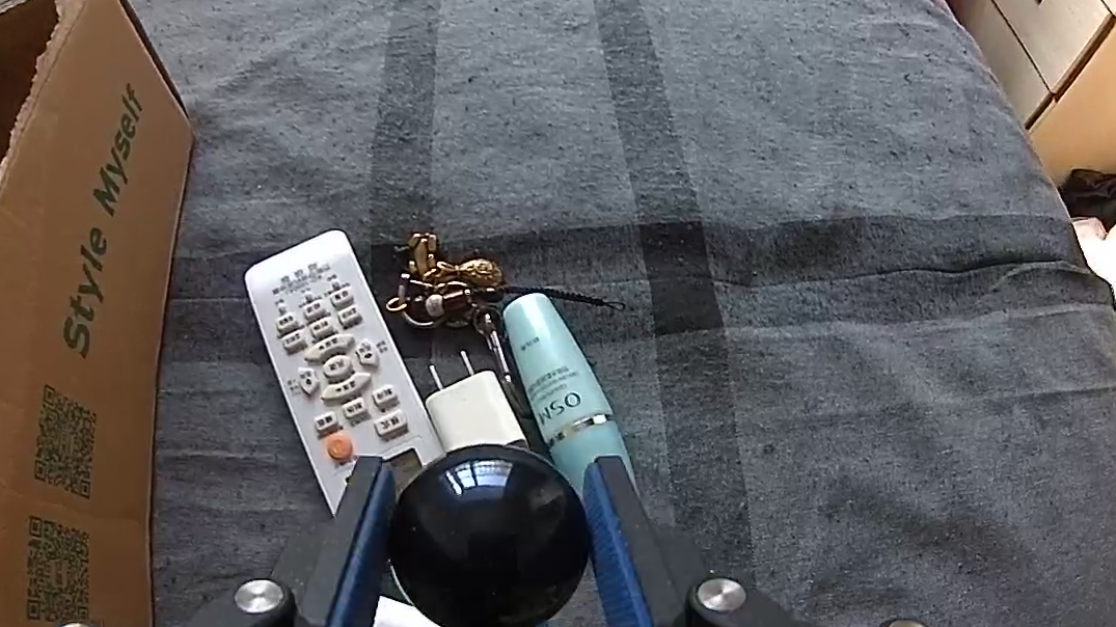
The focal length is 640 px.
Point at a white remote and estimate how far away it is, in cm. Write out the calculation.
Location: (349, 388)
Endpoints: (285, 392), (395, 346)
Span in pixels = sqrt((395 - 285)^2 + (392 - 346)^2) = 119 px
True span ≈ 4.6 cm
Distance from the camera = focal length * true span / span in pixels = 640 * 4.6 / 119 = 24.7 cm
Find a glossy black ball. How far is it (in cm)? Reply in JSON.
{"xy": [488, 548], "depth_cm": 10.1}
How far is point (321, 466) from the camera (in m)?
0.22
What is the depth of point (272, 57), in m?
0.33
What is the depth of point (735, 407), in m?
0.23
